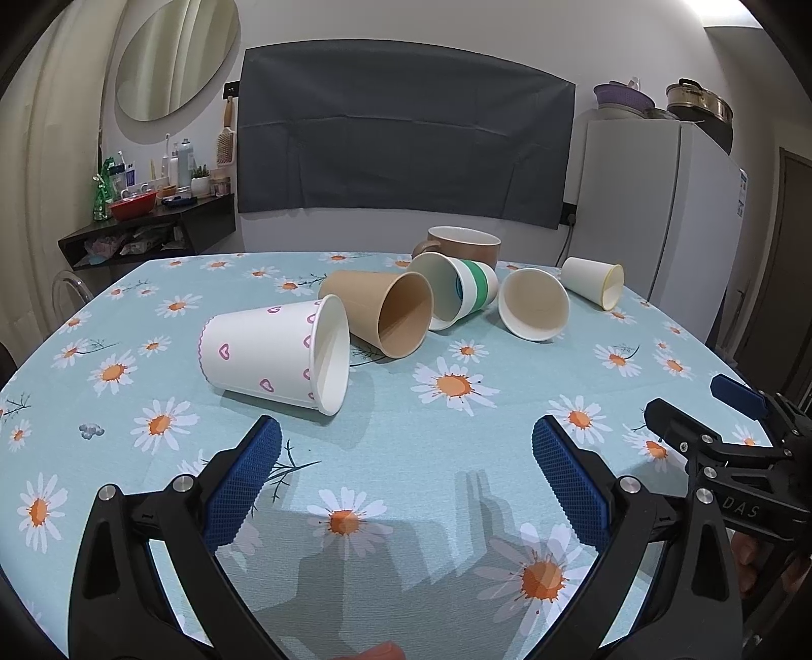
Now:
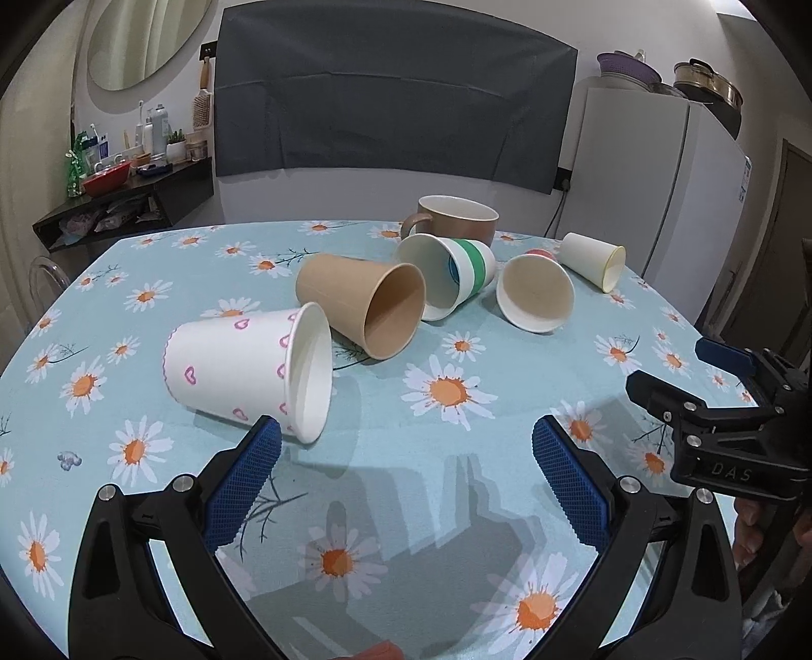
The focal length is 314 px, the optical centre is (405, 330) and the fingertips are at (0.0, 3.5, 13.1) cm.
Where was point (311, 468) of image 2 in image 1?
[327, 440]
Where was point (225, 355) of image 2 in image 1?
[257, 335]
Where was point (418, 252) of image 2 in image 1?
[427, 268]
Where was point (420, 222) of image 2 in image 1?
[429, 247]
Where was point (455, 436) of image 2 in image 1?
[459, 420]
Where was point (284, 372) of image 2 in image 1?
[309, 344]
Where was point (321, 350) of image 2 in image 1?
[341, 342]
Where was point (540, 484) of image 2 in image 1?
[539, 475]
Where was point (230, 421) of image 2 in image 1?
[254, 398]
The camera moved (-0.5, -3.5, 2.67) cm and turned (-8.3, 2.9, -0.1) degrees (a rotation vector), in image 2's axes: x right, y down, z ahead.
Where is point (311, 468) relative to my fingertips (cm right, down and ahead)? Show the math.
Same point in image 1: (327, 440)
Lens distortion: too large to triangulate
Depth: about 15.5 cm
Right of the camera: about -5.1 cm
Down from the camera: about 7.5 cm
Offset = (right, down, depth) - fingertips = (-5.1, 7.5, 15.5) - (0.0, 3.5, 13.1) = (-5.1, 4.0, 2.4) cm
Between the fingers? no
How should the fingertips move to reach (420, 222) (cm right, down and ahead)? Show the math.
Same point in image 1: (429, 247)
Lens distortion: too large to triangulate
Depth: about 32.1 cm
Right of the camera: about 1.6 cm
Down from the camera: about -11.6 cm
Offset = (right, down, depth) - fingertips = (1.6, -11.6, 32.1) - (0.0, 3.5, 13.1) = (1.6, -15.1, 19.0) cm
Between the fingers? no
